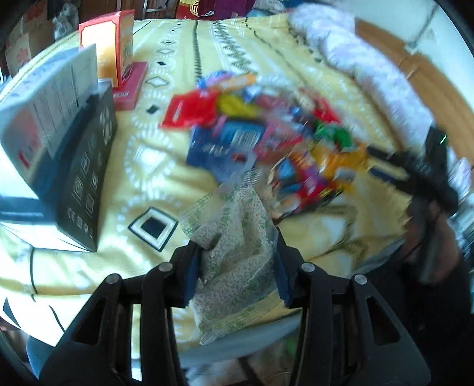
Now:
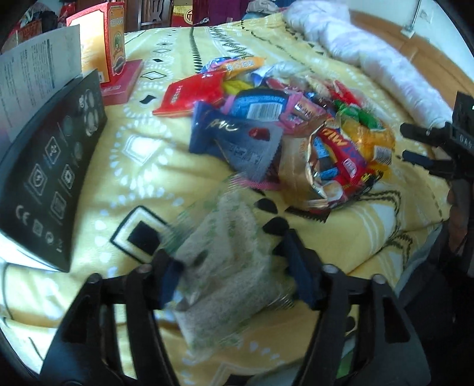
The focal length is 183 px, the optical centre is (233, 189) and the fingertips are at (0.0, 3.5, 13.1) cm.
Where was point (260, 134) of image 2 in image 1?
[239, 158]
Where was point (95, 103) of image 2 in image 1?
[110, 115]
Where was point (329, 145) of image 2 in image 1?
[295, 166]
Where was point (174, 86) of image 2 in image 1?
[175, 101]
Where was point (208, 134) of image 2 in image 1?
[201, 153]
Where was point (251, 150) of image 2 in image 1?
[231, 170]
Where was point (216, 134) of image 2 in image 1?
[207, 156]
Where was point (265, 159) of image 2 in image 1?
[240, 179]
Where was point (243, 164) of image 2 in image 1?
[225, 180]
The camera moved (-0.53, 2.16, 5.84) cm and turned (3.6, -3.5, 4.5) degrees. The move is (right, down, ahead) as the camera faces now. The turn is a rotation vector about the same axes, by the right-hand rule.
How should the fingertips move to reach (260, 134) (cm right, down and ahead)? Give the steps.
Match in image 1: (239, 158)
Lens distortion: small
With the camera's turn undone = (239, 158) rotated by (-3.6, 3.5, -4.5) degrees = (248, 169)
Parallax in y = 169 - 134 = 35 px
Pixels from centre = 169 - 189 = -20 px
Depth = (focal length * move down - pixels from centre * move ahead) / parallax = (183 * 2.16 - (-20) * 5.84) / 35 = (395.28 - (-116.8)) / 35 = 512.08 / 35 = 14.6 cm
Right of the camera ≈ 2.3 cm
Down from the camera ≈ -4.5 cm
Offset = (right, down, depth) - fingertips = (2.3, -4.5, 14.6) - (0.0, 3.5, 13.1) = (2.3, -8.0, 1.5) cm
Between the fingers? no
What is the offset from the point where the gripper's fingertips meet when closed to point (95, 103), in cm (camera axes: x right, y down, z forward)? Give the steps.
Match in image 1: (110, 115)
Lens distortion: too large to triangulate
Depth by eye ≈ 14.0 cm
Right of the camera ≈ -15.1 cm
Down from the camera ≈ -9.3 cm
Offset = (right, down, depth) - fingertips = (-15.1, -9.3, 14.0) - (0.0, 3.5, 13.1) = (-15.1, -12.8, 0.9) cm
Between the fingers? no
